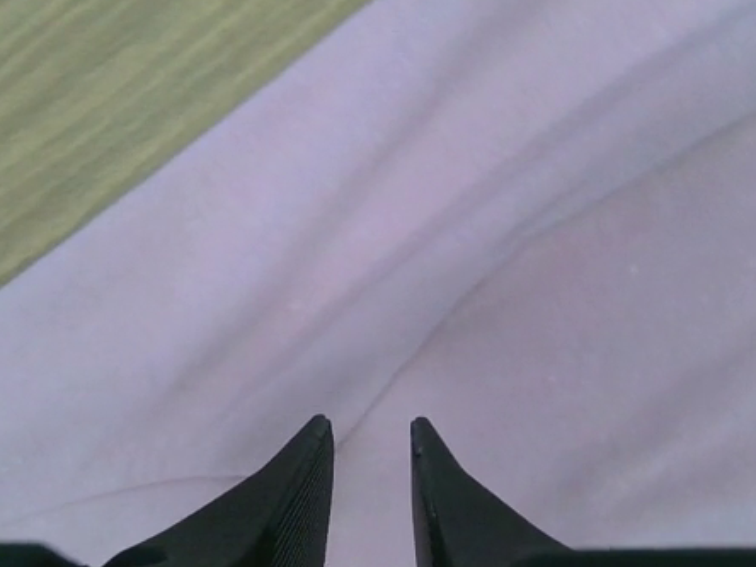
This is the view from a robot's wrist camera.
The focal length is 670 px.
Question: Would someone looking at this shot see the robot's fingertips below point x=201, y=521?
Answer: No.

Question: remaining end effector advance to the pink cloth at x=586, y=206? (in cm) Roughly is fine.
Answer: About 7 centimeters along the axis.

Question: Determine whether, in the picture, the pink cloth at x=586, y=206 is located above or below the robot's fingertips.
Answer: In the picture, the pink cloth at x=586, y=206 is above the robot's fingertips.

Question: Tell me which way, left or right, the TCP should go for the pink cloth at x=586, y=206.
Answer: Right.

